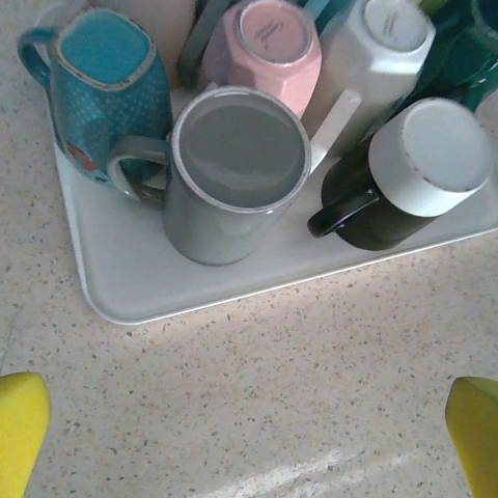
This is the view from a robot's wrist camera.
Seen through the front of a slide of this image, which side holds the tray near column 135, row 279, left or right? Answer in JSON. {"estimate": "left"}
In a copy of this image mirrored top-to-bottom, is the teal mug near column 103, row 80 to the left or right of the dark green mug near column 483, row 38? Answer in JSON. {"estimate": "left"}
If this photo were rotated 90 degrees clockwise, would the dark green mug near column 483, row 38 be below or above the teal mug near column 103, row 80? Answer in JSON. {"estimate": "below"}
